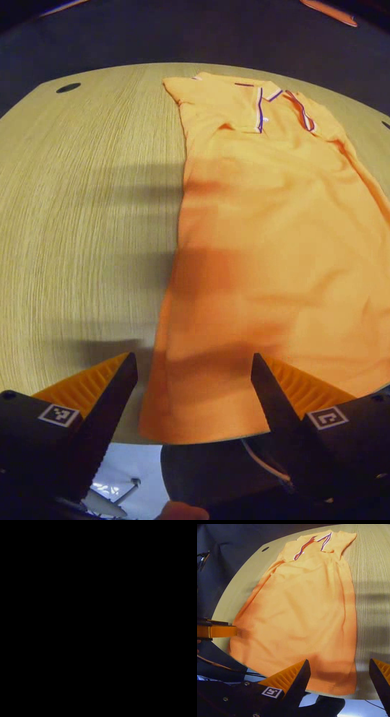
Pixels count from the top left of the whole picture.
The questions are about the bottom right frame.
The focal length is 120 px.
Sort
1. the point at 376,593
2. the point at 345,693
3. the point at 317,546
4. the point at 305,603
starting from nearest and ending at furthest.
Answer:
the point at 345,693 < the point at 376,593 < the point at 305,603 < the point at 317,546

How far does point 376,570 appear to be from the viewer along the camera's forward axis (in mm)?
182

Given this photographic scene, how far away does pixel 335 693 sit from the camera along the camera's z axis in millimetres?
137

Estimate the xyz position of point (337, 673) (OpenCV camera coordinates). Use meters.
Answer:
(0.056, 0.088, 0.148)

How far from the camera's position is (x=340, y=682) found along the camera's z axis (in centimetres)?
14.0

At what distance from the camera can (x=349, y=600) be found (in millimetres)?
184

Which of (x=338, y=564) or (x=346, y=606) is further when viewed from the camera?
(x=338, y=564)

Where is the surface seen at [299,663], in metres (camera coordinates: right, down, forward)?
(0.004, 0.062, 0.144)

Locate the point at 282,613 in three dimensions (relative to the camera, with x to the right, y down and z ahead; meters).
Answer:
(-0.023, -0.016, 0.244)

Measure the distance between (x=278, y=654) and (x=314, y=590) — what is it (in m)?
0.16

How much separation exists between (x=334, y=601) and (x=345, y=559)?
153mm

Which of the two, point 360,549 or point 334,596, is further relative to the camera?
point 360,549

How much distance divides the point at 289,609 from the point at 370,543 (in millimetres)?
320

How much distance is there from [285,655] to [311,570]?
22.2cm

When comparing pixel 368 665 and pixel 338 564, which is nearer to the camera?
pixel 368 665

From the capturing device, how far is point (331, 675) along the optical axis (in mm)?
150

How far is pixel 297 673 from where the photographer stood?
0.400 feet

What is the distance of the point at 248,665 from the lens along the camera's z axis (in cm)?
23.6

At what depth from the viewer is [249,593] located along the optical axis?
0.37 meters

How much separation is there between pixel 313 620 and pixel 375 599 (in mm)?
118

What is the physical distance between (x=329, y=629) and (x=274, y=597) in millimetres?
163

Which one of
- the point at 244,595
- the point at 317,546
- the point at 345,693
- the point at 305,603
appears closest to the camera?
the point at 345,693

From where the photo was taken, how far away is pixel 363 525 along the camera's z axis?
0.29 meters
